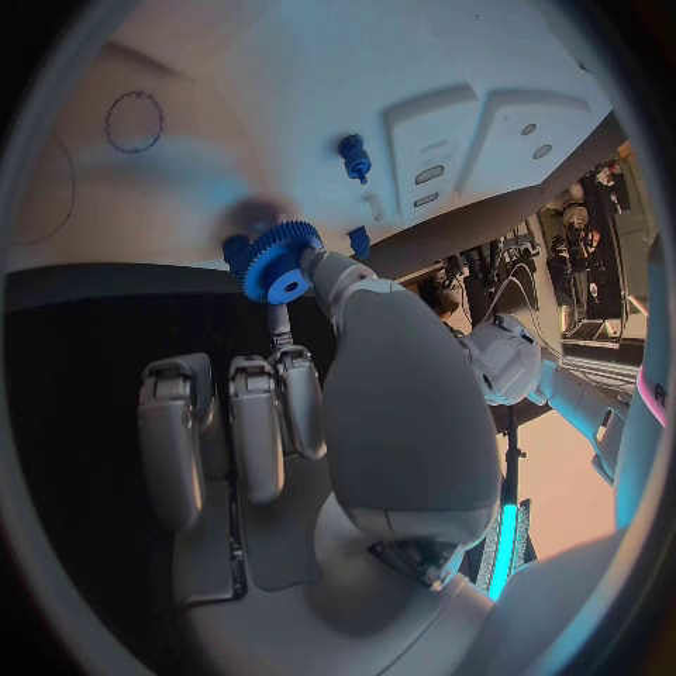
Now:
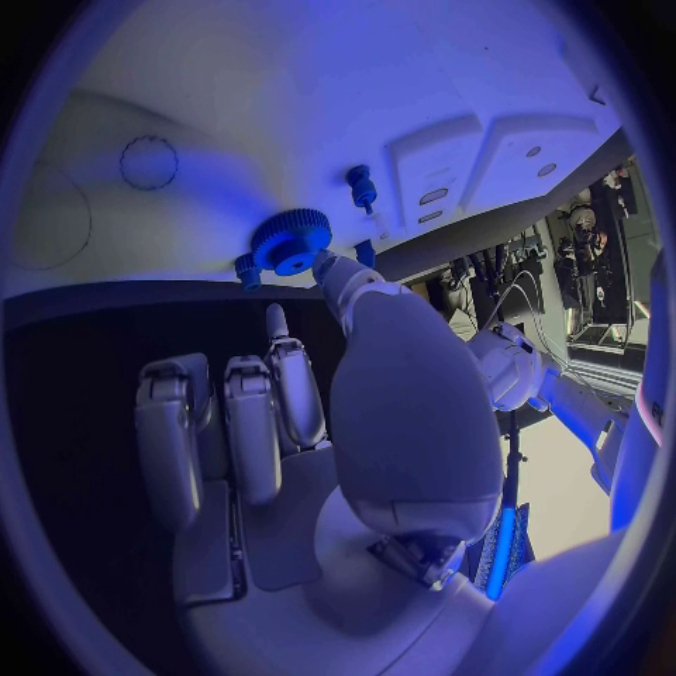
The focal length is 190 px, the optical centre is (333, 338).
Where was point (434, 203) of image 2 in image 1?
[430, 183]
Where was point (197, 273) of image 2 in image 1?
[183, 257]
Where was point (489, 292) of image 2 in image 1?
[484, 288]
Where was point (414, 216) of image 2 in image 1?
[410, 198]
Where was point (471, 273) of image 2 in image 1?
[465, 272]
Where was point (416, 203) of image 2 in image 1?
[412, 182]
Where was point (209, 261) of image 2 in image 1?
[194, 242]
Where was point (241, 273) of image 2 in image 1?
[228, 257]
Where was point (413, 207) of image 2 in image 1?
[409, 187]
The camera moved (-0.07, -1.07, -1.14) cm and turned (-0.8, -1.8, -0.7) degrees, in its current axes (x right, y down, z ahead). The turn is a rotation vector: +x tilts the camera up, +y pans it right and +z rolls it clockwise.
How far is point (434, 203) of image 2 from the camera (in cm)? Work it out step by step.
Same point in image 1: (430, 183)
Lens distortion: too large to triangulate
Depth by eye ≈ 13.0 cm
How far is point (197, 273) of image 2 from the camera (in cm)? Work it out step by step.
Same point in image 1: (183, 257)
Lens distortion: too large to triangulate
Depth by eye ≈ 13.0 cm
